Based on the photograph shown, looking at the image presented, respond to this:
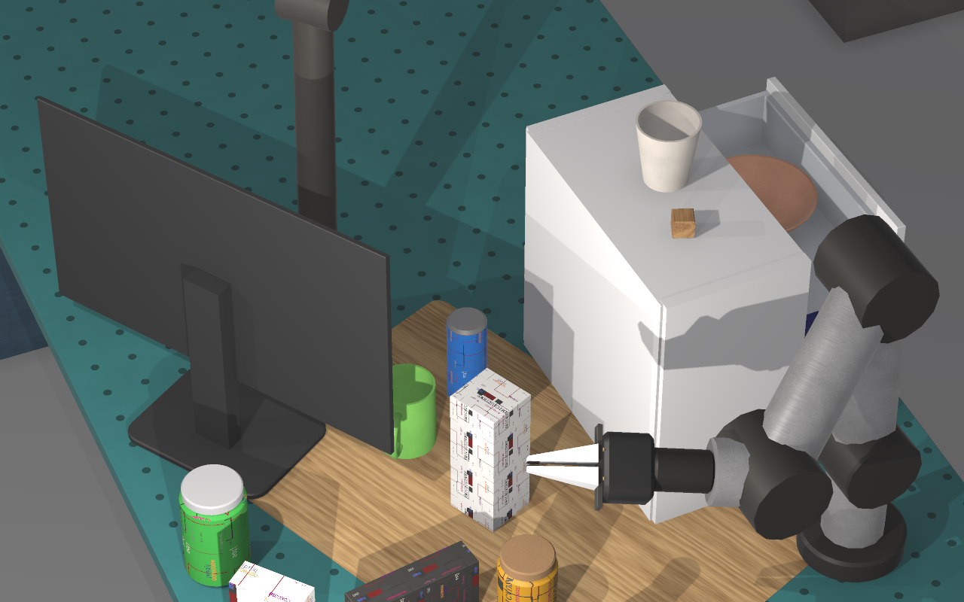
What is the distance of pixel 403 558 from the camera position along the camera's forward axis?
4109 mm

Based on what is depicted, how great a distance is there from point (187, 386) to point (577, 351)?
52.4cm

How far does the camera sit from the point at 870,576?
4.070 m

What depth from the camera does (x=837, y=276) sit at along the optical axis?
149.53 inches

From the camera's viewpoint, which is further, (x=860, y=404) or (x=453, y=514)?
(x=453, y=514)

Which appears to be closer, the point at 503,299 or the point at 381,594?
the point at 381,594

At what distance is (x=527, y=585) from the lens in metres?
3.964

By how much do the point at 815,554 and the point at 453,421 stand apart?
1.574 ft

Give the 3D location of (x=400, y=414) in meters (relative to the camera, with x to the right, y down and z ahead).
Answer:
(-0.104, 0.145, 4.180)

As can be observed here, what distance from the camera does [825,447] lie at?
3.988 m

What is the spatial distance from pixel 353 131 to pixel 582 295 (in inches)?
27.99

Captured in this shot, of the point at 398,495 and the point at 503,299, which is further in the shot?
the point at 503,299

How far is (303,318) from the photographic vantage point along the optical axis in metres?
4.025

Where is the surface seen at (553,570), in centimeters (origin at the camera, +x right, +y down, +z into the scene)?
(8.7, 32.8, 398.0)

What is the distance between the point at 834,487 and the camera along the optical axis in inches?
158.42

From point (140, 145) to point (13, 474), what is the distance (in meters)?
1.447

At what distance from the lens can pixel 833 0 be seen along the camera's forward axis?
6169 mm

